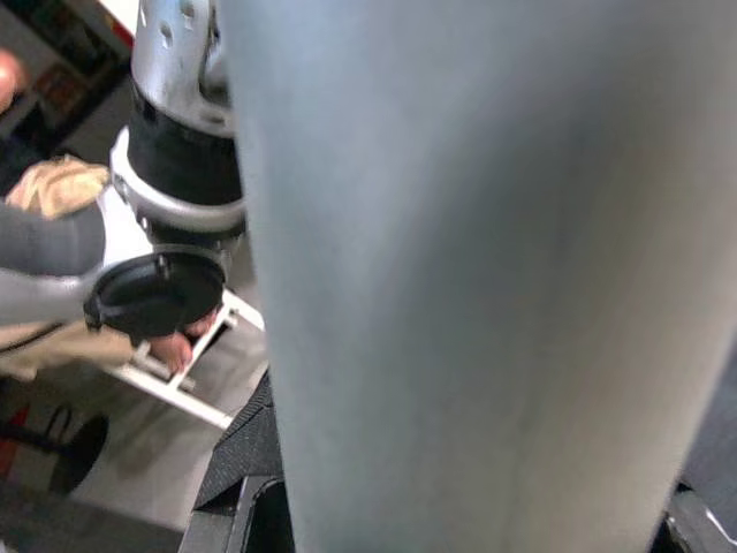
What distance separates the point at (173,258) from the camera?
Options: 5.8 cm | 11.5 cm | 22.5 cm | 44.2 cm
22.5 cm
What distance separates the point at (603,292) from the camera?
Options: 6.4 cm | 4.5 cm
4.5 cm
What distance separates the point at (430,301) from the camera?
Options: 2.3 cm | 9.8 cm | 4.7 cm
4.7 cm
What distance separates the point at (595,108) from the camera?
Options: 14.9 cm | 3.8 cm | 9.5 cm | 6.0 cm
3.8 cm
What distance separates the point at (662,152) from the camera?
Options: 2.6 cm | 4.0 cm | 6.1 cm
4.0 cm
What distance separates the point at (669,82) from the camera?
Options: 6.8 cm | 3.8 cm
3.8 cm
